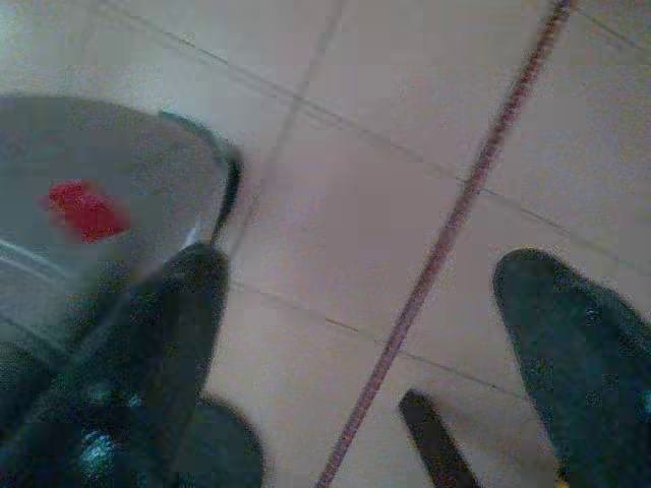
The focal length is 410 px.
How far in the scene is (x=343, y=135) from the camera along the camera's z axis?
61.7 centimetres

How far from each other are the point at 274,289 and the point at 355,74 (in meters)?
0.348

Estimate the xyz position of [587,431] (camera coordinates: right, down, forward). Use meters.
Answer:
(0.043, 0.032, 0.067)

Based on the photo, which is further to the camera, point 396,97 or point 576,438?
point 396,97

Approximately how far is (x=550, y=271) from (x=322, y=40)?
0.576 metres

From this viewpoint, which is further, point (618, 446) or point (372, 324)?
point (372, 324)

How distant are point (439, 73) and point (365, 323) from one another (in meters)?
0.406

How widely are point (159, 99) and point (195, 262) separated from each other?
1.886ft

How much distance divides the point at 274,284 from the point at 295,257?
0.055 m

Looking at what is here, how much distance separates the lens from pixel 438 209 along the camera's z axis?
0.654 m

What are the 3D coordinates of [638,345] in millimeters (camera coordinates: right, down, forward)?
(47, 16, 61)

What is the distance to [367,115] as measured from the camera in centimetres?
61.3

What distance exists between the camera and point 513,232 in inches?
26.46

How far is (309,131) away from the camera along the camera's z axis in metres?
0.611

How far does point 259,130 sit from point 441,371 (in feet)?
1.653

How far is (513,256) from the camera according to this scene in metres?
0.098

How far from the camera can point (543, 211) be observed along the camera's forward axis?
26.44 inches

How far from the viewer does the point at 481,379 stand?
724 mm

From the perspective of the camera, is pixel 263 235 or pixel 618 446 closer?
pixel 618 446

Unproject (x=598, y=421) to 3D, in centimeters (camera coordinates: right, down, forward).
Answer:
(4.3, 2.9, 6.5)

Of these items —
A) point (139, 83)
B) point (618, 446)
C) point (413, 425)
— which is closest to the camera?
point (618, 446)

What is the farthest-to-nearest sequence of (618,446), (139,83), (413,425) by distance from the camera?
(413,425), (139,83), (618,446)

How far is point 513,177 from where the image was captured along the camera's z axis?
652 mm
